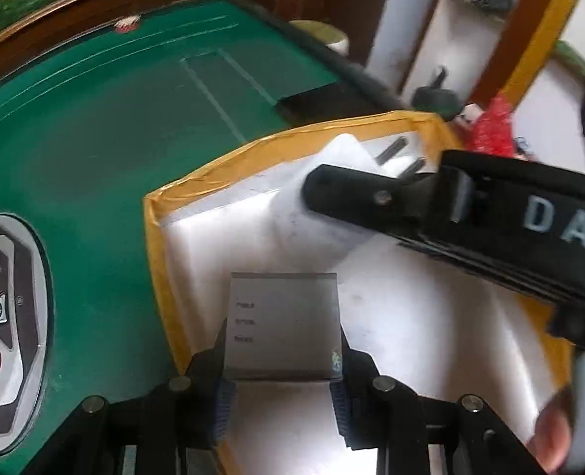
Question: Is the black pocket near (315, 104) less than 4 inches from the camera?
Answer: no

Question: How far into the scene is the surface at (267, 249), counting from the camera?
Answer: 5.9 inches

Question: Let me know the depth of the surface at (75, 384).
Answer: 4.5 inches

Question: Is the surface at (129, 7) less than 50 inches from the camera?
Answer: yes

